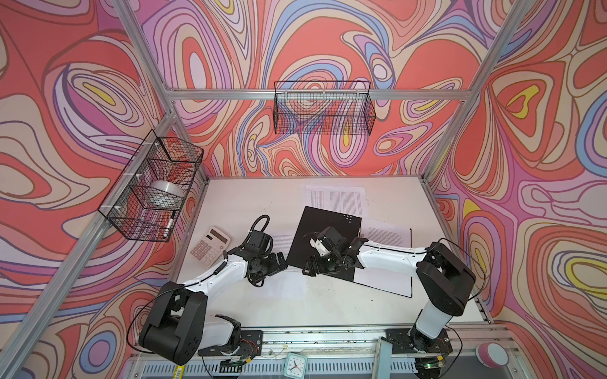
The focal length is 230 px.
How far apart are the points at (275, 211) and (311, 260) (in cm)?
38.2
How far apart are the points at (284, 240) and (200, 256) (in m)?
0.342
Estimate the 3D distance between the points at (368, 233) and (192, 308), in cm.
76.3
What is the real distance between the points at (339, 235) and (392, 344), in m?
0.398
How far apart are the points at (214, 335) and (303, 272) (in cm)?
35.1
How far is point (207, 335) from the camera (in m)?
0.528
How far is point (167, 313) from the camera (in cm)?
45.9
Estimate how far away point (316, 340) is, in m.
0.764
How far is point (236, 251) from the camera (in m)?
0.657
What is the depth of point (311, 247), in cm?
84.8
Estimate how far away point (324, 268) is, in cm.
77.6
